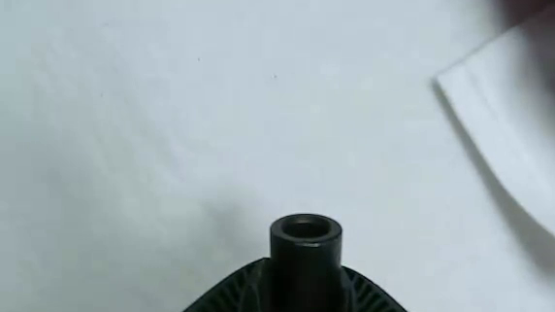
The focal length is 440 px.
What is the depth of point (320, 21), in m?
0.161
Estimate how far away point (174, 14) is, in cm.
16.4
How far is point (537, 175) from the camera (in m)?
0.158
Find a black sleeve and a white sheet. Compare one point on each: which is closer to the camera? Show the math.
Black sleeve: at (306, 273), depth ≈ 11.9 cm
White sheet: at (543, 146), depth ≈ 15.8 cm
Comparison: 11.9 < 15.8
Closer: black sleeve
